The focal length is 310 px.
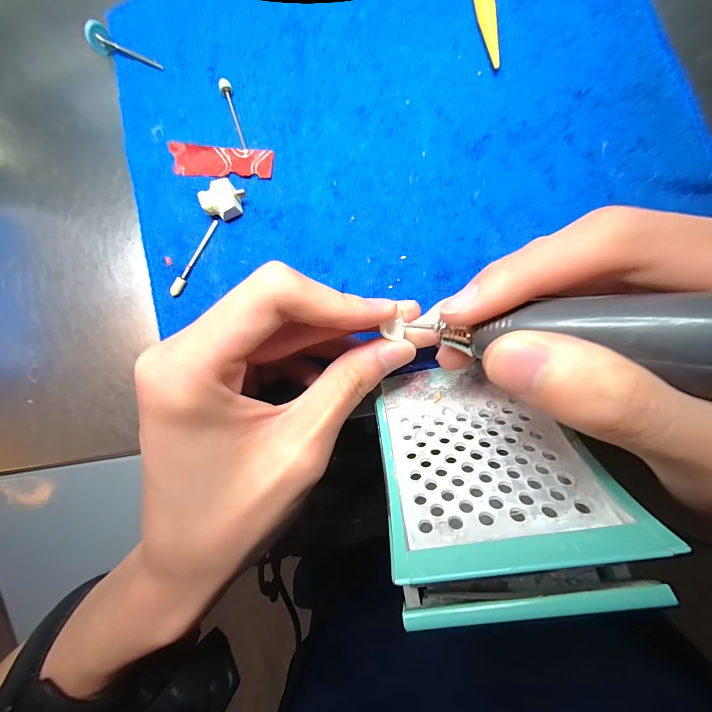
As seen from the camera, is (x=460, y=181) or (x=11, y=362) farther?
(x=11, y=362)

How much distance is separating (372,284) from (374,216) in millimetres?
36

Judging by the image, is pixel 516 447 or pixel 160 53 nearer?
pixel 516 447

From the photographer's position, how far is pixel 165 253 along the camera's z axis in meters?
0.18

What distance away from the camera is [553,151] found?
0.16 meters

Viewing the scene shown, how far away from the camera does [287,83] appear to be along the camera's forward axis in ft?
0.58

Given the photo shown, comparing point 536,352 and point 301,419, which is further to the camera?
point 301,419

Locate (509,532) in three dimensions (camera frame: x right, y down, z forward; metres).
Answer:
(0.049, 0.056, 0.099)

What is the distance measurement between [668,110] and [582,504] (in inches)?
7.29

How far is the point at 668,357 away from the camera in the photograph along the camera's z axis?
0.07 m

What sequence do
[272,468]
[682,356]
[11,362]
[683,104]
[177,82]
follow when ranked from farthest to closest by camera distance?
1. [11,362]
2. [177,82]
3. [683,104]
4. [272,468]
5. [682,356]

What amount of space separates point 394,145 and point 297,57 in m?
0.08

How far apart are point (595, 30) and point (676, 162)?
78 mm

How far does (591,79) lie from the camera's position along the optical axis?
158 millimetres

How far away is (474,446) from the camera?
128 millimetres

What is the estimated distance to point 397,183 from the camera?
166 millimetres

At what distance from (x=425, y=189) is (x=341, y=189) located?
44 millimetres

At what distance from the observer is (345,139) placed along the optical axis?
172 millimetres

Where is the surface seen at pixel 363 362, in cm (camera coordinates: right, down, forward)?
(0.3, 0.3, 12.7)

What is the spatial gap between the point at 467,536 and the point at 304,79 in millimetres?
233

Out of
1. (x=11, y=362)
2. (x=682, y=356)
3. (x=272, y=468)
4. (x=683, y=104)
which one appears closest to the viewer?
(x=682, y=356)

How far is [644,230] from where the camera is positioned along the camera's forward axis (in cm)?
7.8

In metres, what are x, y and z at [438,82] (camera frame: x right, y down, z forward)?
(0.043, -0.143, 0.168)
